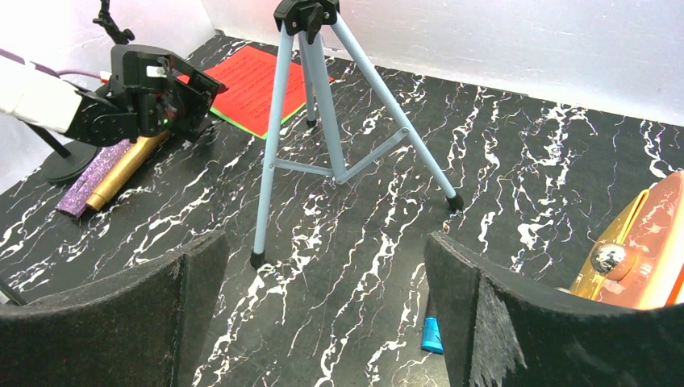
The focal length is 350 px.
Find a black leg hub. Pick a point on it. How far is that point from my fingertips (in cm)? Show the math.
Where the fingertips would meet: at (324, 238), depth ≈ 14.9 cm
Black leg hub: at (307, 23), depth ≈ 31.7 cm
Ahead = object depth − fingertip depth = 31.7 − 14.9 = 16.8 cm
Right of the fingertips ≈ -2.4 cm
Down from the fingertips ≈ -17.5 cm
Distance = √(ahead² + right² + down²) = √(16.8² + (-2.4)² + (-17.5)²) = 24.4 cm
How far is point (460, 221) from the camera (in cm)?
48.6
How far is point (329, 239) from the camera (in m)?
0.498
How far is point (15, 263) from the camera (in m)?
0.548
